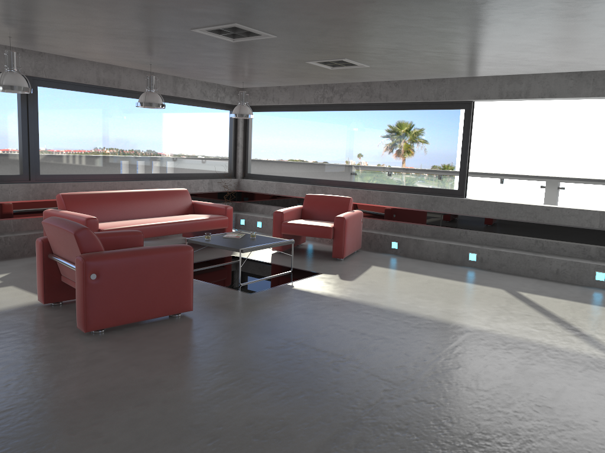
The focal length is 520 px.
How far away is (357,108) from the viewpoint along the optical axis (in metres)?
9.21

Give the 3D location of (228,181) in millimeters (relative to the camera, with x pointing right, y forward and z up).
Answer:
(-1502, 10613, 916)

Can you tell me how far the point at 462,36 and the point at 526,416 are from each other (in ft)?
10.4

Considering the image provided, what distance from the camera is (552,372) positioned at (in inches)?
156

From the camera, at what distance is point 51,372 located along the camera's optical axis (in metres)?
3.60

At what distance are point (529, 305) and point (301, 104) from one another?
576 centimetres

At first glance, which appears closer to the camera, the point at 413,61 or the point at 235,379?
the point at 235,379

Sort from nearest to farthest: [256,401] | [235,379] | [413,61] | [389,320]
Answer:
[256,401]
[235,379]
[389,320]
[413,61]

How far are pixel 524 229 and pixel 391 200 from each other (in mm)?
2168

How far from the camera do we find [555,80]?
7.20m

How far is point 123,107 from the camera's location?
8644 millimetres

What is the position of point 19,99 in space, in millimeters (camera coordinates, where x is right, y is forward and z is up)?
(-3926, 7276, 1760)

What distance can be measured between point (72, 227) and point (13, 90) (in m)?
2.10

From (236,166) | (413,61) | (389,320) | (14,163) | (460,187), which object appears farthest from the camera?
(236,166)

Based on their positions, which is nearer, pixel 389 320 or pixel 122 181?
pixel 389 320

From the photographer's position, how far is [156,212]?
8.14 metres

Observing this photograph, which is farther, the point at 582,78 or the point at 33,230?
the point at 33,230

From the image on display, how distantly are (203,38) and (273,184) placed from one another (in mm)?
5294

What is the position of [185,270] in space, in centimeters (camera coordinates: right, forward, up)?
(-108, 482, -41)

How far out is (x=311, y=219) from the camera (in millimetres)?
8592

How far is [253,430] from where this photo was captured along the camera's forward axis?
297cm

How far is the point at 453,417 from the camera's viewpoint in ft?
10.5

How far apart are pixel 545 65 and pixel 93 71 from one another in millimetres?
6287
